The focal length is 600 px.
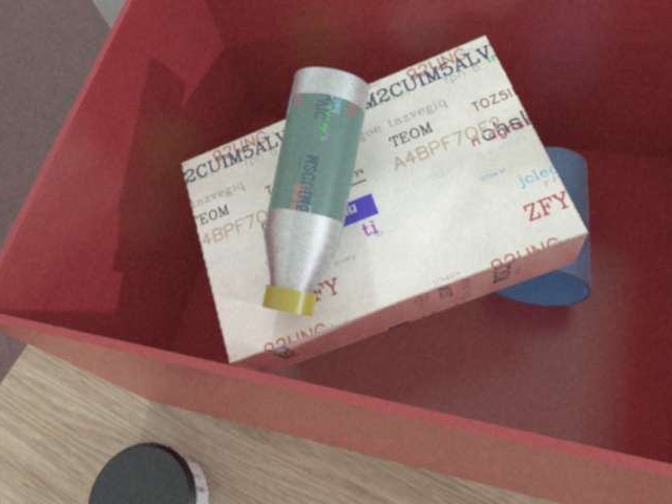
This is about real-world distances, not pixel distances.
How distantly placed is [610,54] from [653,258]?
16.6 cm

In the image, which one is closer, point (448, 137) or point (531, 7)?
point (448, 137)

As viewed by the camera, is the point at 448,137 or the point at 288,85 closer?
the point at 448,137

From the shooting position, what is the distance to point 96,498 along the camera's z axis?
444 mm

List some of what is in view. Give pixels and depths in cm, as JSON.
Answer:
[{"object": "bottle", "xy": [312, 185], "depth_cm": 33.2}, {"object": "box", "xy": [410, 216], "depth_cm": 36.5}]

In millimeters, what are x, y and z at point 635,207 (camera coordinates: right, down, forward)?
(250, -37, 508)

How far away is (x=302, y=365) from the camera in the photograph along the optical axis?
0.495 meters

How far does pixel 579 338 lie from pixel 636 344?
0.041m

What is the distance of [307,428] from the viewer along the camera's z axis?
397mm

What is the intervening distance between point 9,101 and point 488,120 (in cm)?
161.2

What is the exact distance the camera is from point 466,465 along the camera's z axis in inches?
14.21

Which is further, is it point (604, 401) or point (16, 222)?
point (604, 401)

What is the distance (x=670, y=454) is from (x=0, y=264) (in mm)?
447

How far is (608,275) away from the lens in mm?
488

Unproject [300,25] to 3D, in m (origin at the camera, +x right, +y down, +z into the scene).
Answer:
(-0.028, -0.181, 0.481)

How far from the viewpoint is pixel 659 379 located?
44.9cm

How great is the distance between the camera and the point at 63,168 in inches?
13.96

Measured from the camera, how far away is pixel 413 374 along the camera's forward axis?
1.569ft
